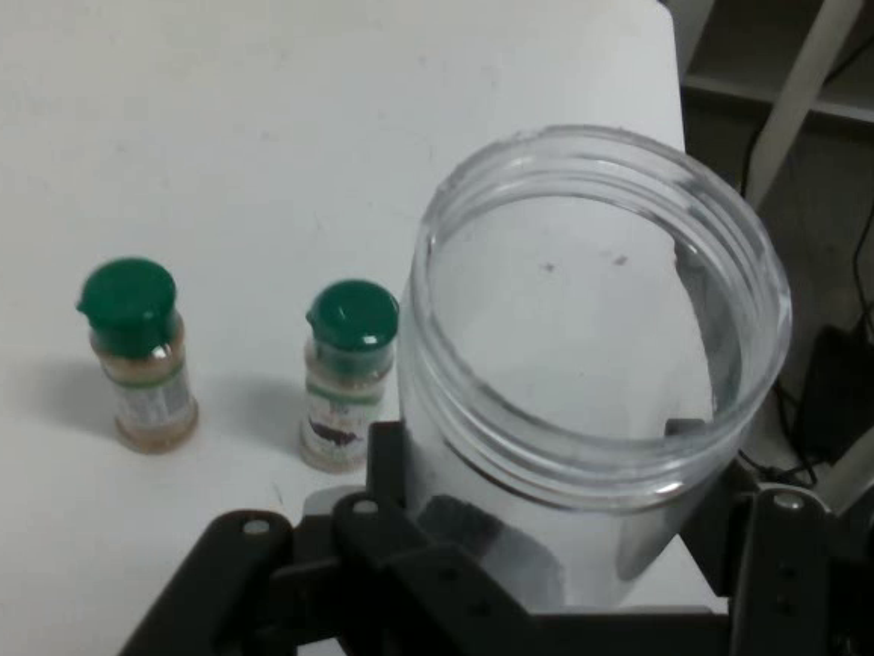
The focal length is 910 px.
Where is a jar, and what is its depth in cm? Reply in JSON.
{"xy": [126, 303], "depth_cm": 35.8}
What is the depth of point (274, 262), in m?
0.51
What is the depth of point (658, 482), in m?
0.15
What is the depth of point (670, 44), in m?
0.65
